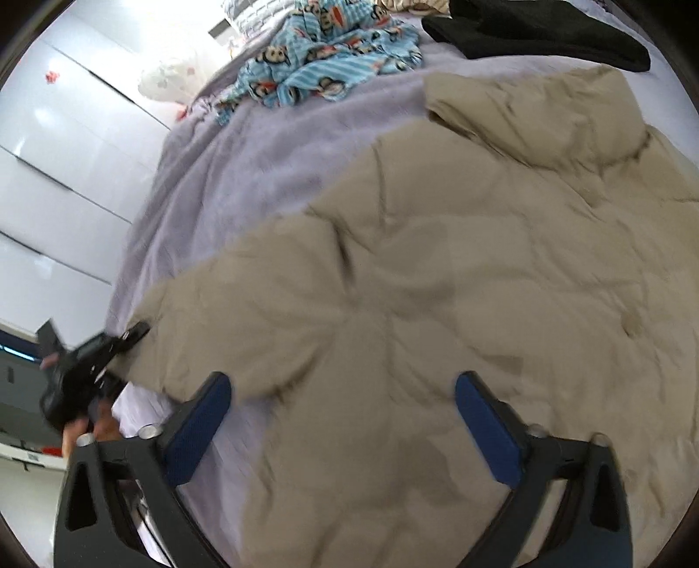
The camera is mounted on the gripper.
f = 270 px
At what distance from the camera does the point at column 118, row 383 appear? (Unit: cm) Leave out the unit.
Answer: 24.2
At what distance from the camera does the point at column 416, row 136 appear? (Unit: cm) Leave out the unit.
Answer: 18.4
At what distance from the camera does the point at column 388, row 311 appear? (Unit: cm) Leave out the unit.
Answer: 16.8
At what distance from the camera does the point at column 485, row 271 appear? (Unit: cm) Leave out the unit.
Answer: 15.1
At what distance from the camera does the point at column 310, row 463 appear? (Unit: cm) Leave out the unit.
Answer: 15.7
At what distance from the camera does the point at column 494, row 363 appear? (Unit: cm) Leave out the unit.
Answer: 13.2
